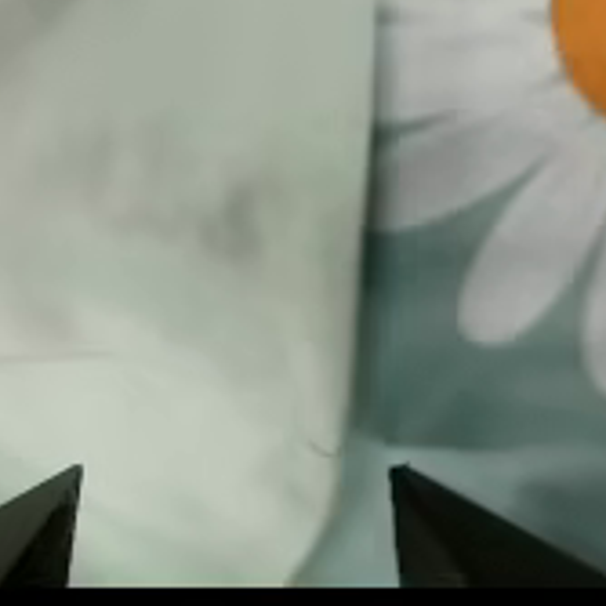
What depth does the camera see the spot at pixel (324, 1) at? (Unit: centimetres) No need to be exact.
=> 13 centimetres
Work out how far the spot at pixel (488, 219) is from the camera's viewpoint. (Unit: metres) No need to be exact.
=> 0.14 metres
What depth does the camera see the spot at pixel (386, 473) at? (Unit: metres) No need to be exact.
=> 0.18 metres
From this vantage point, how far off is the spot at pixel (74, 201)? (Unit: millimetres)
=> 165 millimetres
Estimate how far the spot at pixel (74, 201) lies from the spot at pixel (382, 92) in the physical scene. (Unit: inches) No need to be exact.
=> 3 inches
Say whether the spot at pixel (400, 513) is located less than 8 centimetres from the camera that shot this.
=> no
